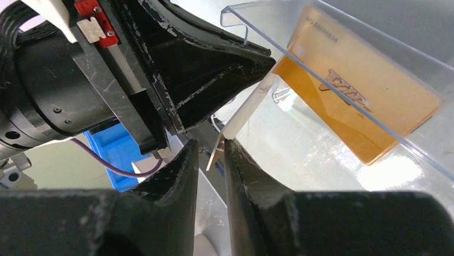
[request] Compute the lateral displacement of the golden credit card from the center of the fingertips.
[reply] 86 millimeters to the right
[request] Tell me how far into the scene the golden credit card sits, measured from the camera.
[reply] approx. 135 millimeters
